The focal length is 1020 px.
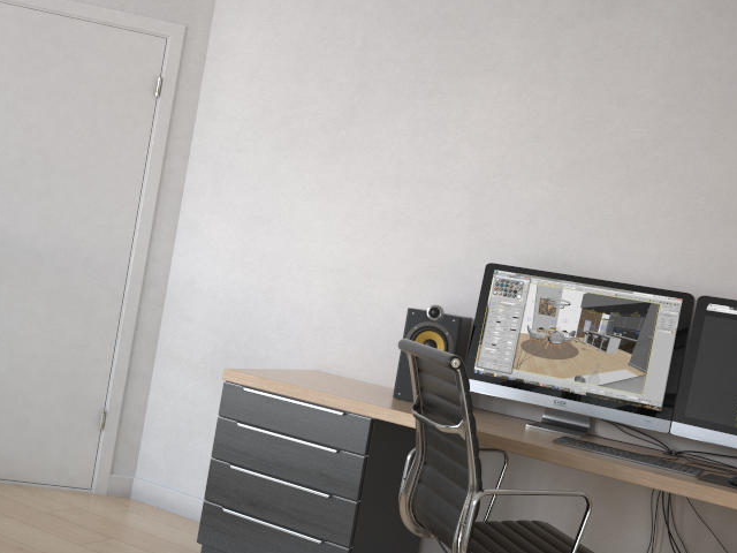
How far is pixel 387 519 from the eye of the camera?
3547 millimetres

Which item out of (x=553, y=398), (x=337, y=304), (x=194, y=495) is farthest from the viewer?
(x=194, y=495)

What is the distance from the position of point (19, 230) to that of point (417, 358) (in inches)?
85.2

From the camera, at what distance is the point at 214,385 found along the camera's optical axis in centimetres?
440

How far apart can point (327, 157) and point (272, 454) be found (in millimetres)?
1322

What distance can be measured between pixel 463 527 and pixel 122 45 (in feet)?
9.14

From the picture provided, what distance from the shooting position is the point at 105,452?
4525 mm

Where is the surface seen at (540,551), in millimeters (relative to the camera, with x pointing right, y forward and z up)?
(496, 2967, -794)

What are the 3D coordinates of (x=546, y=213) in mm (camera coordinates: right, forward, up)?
(646, 3745, 228)

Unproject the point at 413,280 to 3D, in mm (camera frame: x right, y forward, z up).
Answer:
(176, 3980, -16)

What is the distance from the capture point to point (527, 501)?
368cm

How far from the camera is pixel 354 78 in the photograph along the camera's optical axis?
4192mm

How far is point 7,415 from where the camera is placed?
442 centimetres

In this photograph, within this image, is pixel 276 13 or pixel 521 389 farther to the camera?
pixel 276 13

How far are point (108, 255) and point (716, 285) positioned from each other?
8.35ft

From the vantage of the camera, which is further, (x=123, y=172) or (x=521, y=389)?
(x=123, y=172)

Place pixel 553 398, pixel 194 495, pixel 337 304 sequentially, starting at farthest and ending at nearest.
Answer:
pixel 194 495 → pixel 337 304 → pixel 553 398

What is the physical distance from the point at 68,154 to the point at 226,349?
1103mm

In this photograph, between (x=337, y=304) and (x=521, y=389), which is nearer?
(x=521, y=389)

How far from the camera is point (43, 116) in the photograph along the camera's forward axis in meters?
4.40

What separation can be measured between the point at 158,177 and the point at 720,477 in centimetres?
268

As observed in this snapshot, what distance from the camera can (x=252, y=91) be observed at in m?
4.44

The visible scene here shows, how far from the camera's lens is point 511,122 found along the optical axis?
384 cm
